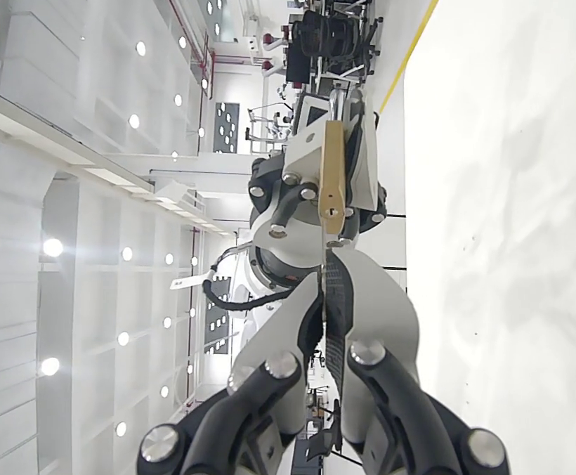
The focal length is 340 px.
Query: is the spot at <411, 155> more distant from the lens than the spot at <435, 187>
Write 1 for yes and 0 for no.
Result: 1
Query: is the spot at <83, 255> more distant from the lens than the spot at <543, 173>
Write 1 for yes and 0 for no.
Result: 1
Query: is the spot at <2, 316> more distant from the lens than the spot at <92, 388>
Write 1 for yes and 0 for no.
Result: 0
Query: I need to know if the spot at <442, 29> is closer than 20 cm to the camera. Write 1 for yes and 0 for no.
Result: 0
